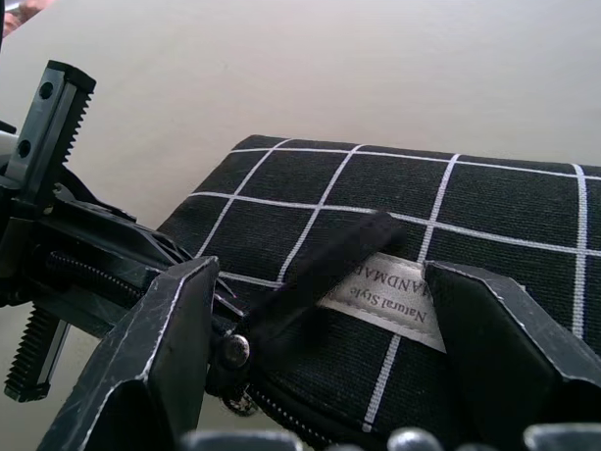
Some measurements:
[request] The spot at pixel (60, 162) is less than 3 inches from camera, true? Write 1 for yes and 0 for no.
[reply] 0
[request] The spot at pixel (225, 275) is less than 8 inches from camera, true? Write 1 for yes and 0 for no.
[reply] 1
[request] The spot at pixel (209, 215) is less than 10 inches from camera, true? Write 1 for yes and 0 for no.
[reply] 1
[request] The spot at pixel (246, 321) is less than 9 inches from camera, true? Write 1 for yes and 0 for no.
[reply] 1
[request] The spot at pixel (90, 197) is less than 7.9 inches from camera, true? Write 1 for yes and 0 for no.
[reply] 1
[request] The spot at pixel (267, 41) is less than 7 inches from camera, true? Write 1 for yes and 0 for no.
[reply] 0
